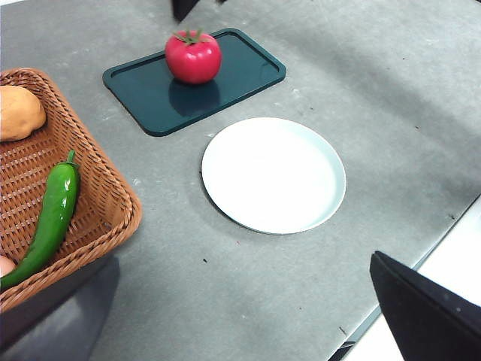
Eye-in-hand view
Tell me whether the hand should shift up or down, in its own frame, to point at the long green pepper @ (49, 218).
You'd move down.
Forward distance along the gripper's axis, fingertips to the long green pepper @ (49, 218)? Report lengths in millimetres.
208 millimetres.
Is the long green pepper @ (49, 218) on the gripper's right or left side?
The long green pepper @ (49, 218)? left.
